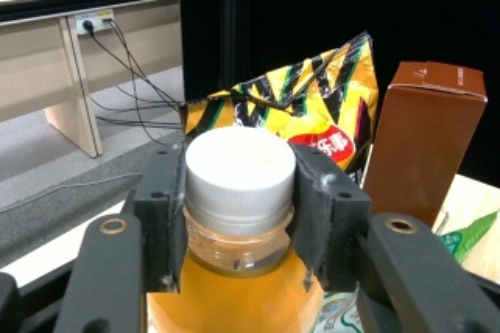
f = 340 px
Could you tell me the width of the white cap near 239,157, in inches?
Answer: 1.0 in
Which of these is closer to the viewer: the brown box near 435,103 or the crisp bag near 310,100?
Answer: the brown box
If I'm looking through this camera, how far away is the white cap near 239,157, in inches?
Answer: 3.6 in
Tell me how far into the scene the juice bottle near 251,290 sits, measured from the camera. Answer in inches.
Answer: 3.5 in
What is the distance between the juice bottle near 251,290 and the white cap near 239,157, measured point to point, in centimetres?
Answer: 3.5 cm
